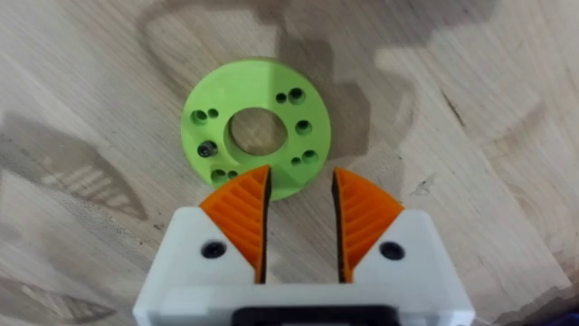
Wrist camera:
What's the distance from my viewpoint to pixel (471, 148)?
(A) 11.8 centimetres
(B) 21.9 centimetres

(B) 21.9 centimetres

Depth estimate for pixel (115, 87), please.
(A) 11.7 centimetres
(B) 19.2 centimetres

(B) 19.2 centimetres

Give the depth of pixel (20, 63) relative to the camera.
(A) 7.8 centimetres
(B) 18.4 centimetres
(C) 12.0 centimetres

(B) 18.4 centimetres

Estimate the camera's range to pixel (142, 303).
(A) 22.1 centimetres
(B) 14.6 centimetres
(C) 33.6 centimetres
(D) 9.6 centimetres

(D) 9.6 centimetres

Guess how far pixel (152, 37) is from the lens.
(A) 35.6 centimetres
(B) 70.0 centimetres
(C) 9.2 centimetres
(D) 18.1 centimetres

(D) 18.1 centimetres

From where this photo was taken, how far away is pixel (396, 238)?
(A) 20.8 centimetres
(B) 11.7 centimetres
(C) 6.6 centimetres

(B) 11.7 centimetres

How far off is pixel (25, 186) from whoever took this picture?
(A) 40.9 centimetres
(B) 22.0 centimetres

(B) 22.0 centimetres

